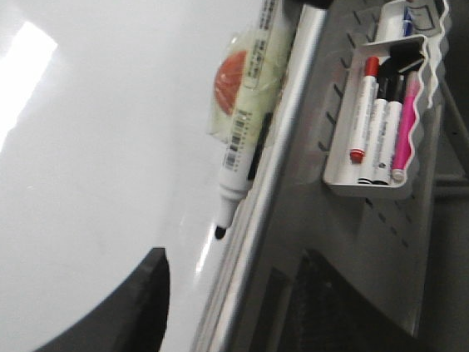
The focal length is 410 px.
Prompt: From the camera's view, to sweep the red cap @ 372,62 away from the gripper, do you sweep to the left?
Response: no

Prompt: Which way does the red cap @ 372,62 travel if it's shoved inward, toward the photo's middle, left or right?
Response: left

